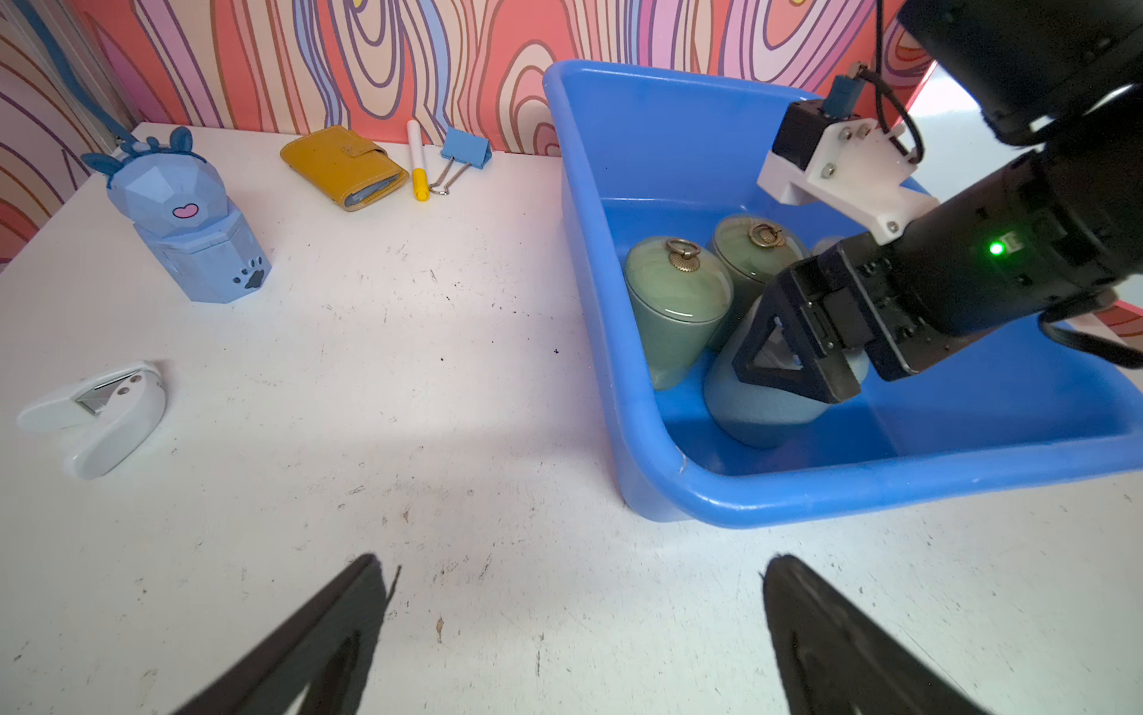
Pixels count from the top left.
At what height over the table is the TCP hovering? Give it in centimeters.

16.2

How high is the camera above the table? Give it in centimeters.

26.7

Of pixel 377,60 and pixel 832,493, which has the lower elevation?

pixel 377,60

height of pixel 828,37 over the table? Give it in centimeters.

14.3

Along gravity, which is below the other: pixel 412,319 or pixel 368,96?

pixel 412,319

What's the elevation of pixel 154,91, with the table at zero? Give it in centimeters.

1.7

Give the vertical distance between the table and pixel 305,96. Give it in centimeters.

2.5

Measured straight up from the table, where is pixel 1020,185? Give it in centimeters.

20.7

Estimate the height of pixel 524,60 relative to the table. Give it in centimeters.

8.2

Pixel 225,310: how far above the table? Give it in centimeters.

0.0

